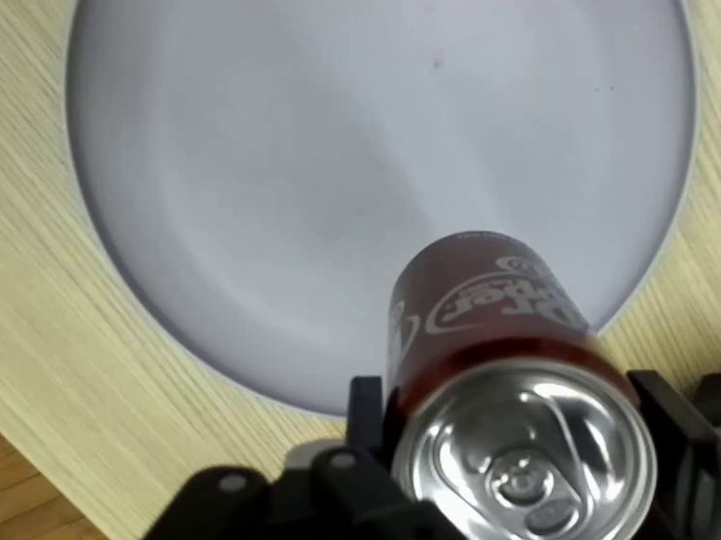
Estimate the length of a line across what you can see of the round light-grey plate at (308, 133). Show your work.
Real size ~ 26.3 cm
Opposite edges: (88, 207), (678, 207)
Apparent size = 678 - 88 = 590 px
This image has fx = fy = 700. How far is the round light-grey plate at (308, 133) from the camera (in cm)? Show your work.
Distance from the camera = focal length * real size / apparent size = 700 * 26.3 / 590 = 31.2 cm
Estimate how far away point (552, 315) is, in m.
0.16
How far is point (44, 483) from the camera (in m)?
1.28
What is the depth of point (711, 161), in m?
0.30
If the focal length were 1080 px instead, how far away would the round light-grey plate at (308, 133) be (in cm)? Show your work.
Distance from the camera = focal length * real size / apparent size = 1080 * 26.3 / 590 = 48.1 cm
